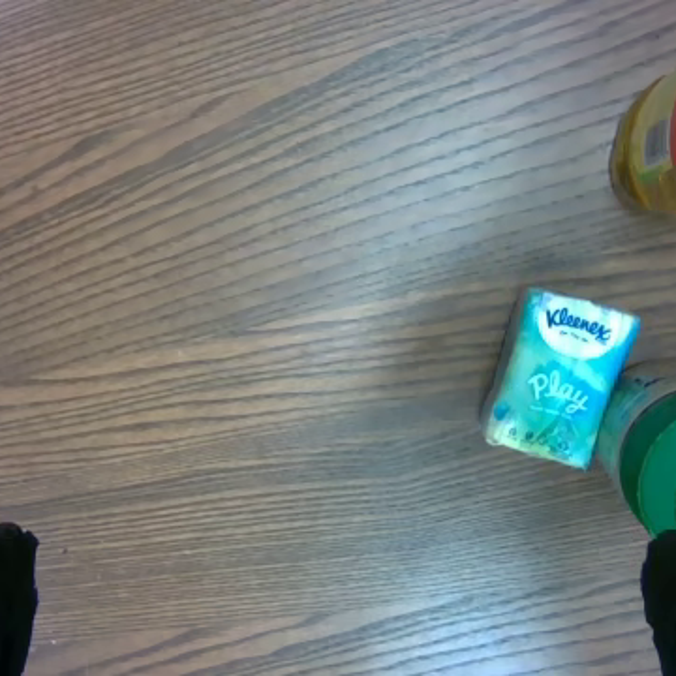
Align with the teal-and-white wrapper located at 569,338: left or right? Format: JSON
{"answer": "right"}

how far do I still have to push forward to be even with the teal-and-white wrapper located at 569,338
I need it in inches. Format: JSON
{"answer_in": 6.7}

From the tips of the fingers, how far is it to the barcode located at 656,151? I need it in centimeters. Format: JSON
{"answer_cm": 20.2}

